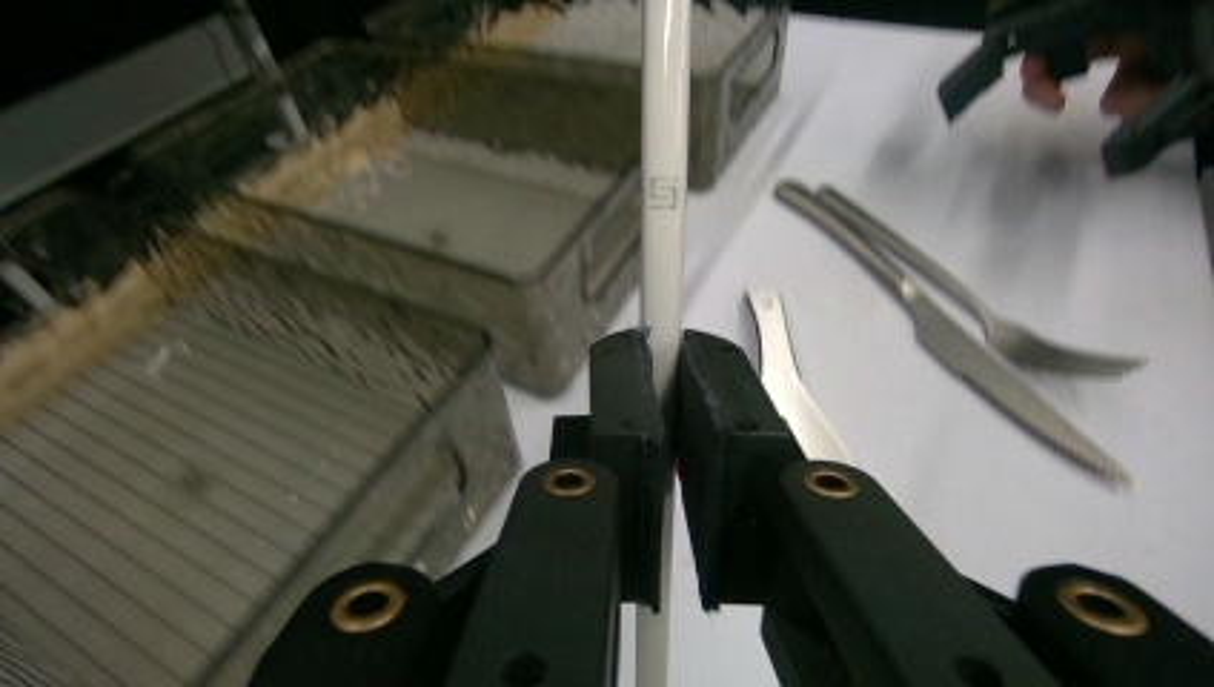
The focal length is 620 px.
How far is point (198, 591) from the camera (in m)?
0.243
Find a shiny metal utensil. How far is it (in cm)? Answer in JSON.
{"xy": [966, 359], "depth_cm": 28.7}
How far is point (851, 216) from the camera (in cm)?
36.0
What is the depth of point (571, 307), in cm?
27.2
